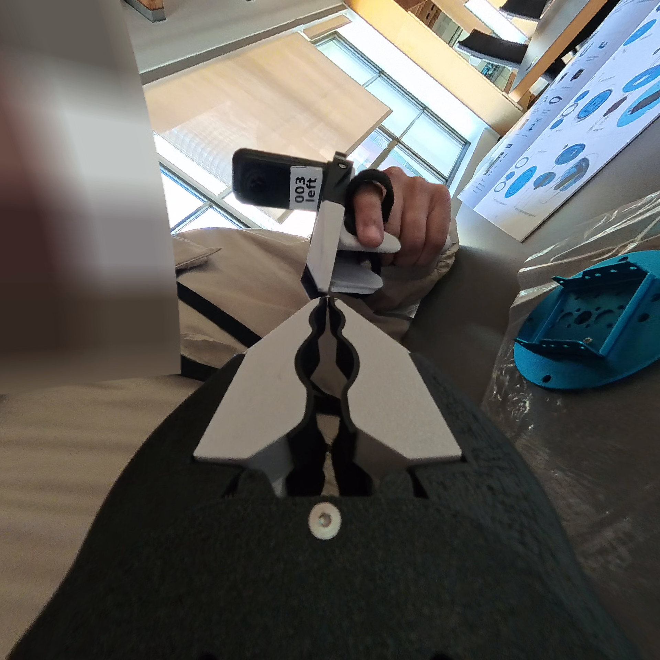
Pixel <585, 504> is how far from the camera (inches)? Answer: 3.9 in
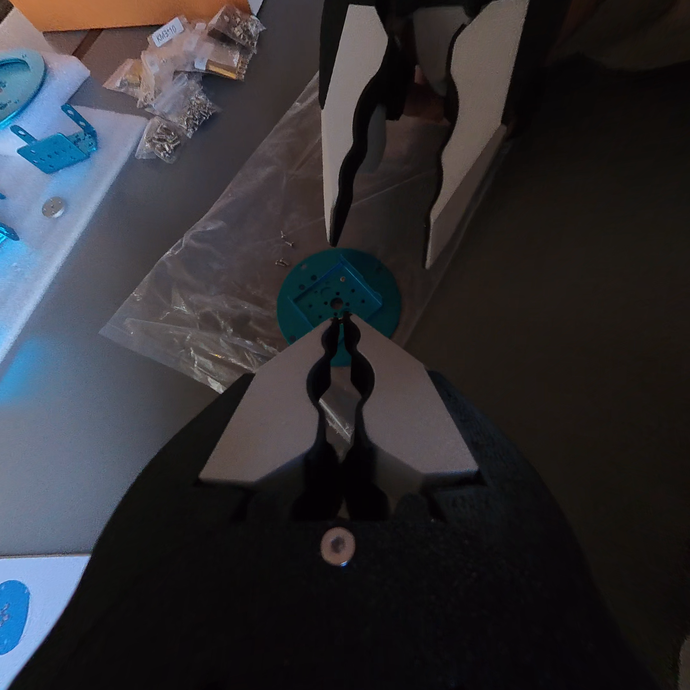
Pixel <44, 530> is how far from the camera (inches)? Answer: 7.2 in
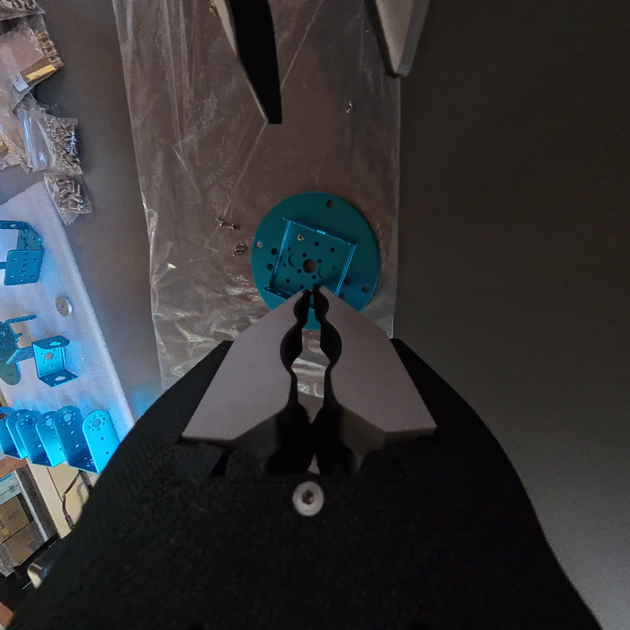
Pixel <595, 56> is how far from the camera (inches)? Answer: 3.9 in
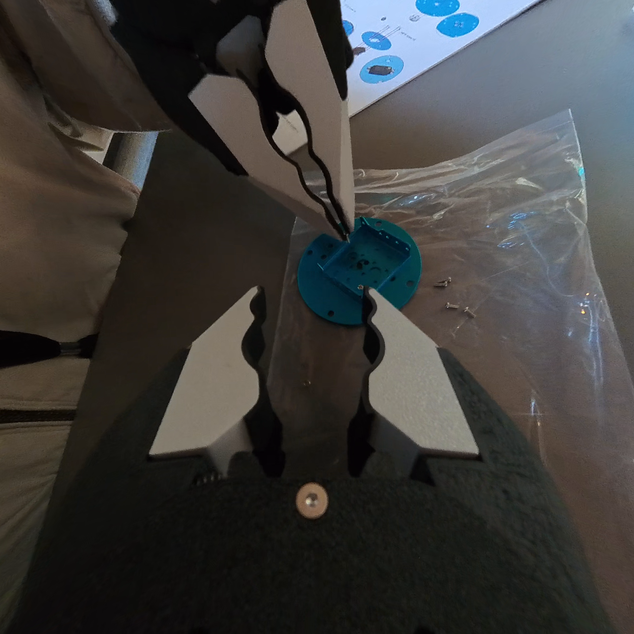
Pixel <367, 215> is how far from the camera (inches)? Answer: 7.6 in
